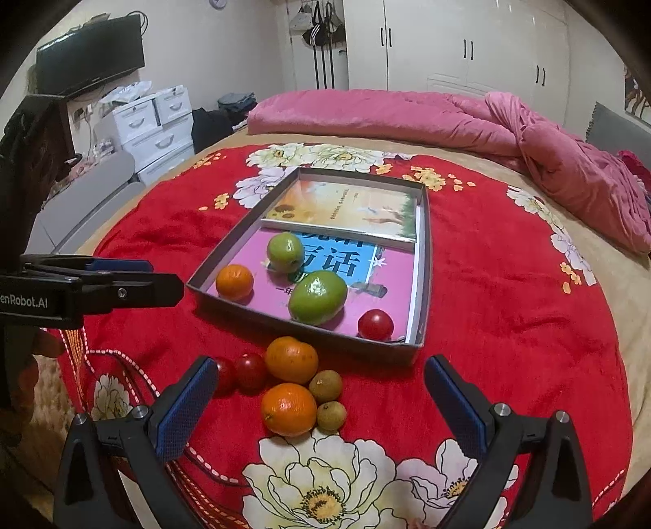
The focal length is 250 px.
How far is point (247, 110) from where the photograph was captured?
175.1 cm

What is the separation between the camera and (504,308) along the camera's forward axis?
0.727 feet

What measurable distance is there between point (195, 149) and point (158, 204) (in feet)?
4.178

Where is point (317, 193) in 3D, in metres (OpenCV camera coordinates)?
(-0.008, -0.145, 0.382)

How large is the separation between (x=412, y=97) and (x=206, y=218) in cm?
110.6

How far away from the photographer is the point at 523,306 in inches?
8.53

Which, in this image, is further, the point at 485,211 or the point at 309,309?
the point at 485,211

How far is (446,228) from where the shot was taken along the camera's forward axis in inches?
12.44

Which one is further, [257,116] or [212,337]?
[257,116]

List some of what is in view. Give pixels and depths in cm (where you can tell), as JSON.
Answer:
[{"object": "grey box tray", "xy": [219, 253], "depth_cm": 26.9}, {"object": "TV", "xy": [88, 52]}]

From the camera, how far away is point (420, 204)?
0.349 m

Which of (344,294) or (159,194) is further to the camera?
(159,194)

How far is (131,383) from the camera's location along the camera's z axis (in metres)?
0.182

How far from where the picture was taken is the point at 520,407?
144 mm

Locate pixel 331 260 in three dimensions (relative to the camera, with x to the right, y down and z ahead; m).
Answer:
(0.010, -0.027, 0.282)

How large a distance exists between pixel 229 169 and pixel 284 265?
37.3cm

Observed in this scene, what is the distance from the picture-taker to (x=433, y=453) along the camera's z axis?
137 mm

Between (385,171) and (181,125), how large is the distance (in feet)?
4.772
